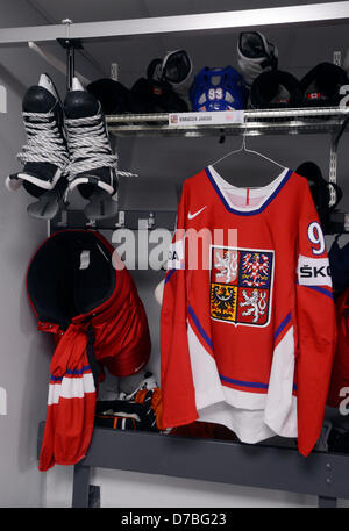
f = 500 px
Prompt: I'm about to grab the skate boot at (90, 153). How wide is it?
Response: 0.3 ft

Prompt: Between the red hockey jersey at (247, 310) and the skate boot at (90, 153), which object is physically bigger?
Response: The red hockey jersey

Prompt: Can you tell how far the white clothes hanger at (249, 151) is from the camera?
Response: 4.8 ft

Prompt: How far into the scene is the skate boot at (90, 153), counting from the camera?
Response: 4.2 ft

